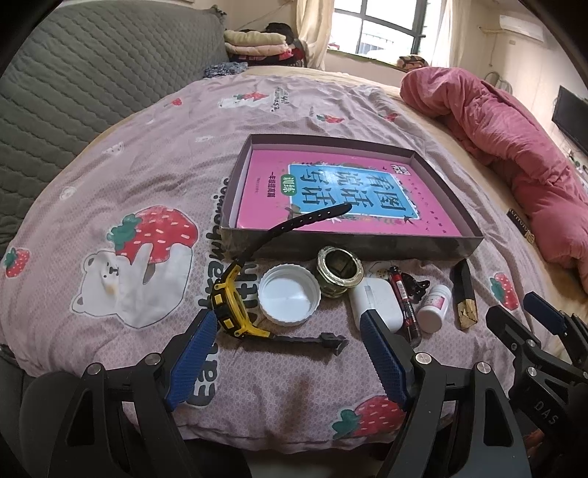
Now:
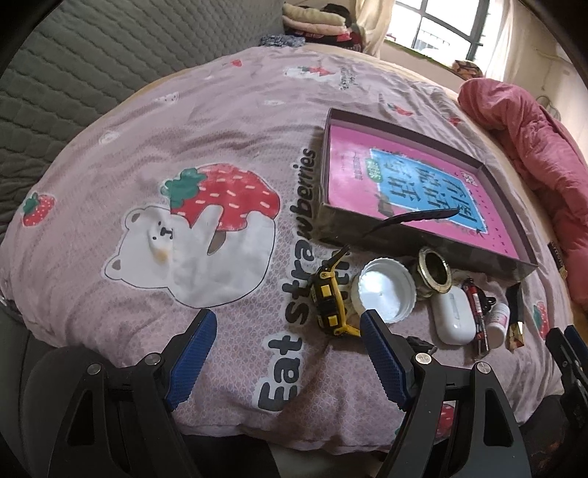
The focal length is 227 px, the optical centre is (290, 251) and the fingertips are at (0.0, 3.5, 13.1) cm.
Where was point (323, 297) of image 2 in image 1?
[217, 304]
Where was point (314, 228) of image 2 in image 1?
[226, 249]
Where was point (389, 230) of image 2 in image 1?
[297, 238]
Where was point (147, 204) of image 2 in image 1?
[98, 249]
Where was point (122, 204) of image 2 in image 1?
[80, 252]
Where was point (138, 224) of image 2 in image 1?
[93, 266]
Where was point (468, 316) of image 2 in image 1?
[391, 304]
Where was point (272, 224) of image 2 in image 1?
[189, 251]
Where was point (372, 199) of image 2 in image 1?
[282, 212]
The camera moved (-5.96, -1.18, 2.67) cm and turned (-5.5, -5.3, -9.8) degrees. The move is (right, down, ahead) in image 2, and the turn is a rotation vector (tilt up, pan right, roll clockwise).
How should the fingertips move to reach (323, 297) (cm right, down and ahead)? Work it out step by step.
Same point in image 1: (217, 304)
Lens distortion: small
With the camera's turn undone = (217, 304) rotated by (5.5, 5.3, 9.8) degrees = (235, 270)
Disparity in x = 235 − 323 = -88 px
Pixels from centre = 235 − 290 = -55 px
Depth = (focal length × move right − pixels from centre × move ahead) ÷ disparity = (227 × (-5.96) − (-55) × 2.67) ÷ (-88) = (-1352.92 − (-146.85)) ÷ (-88) = -1206.07 ÷ (-88) = 13.7 cm
Right of the camera = (x − centre x) × depth ÷ focal length = (323 − 290) × 13.7 ÷ 227 = 2.0 cm
Down from the camera = (y − centre y) × depth ÷ focal length = (297 − 251) × 13.7 ÷ 227 = 2.8 cm
From the fingertips = (right, down, depth) − fingertips = (2.0, 2.8, 13.7) − (0.0, 3.5, 13.1) = (2.0, -0.7, 0.6) cm
Would closing now pinch that exact spot? maybe
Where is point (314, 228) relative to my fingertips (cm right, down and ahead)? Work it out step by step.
Same point in image 1: (226, 249)
Lens distortion: small
With the camera's turn undone = (226, 249) rotated by (5.5, 5.3, 9.8) degrees = (251, 219)
Disparity in x = 251 − 314 = -63 px
Pixels from centre = 251 − 290 = -39 px
Depth = (focal length × move right − pixels from centre × move ahead) ÷ disparity = (227 × (-5.96) − (-39) × 2.67) ÷ (-63) = (-1352.92 − (-104.13)) ÷ (-63) = -1248.79 ÷ (-63) = 19.8 cm
Right of the camera = (x − centre x) × depth ÷ focal length = (314 − 290) × 19.8 ÷ 227 = 2.1 cm
Down from the camera = (y − centre y) × depth ÷ focal length = (228 − 251) × 19.8 ÷ 227 = -2.0 cm
From the fingertips = (right, down, depth) − fingertips = (2.1, -2.0, 19.8) − (0.0, 3.5, 13.1) = (2.1, -5.5, 6.7) cm
Would closing now pinch that exact spot? no
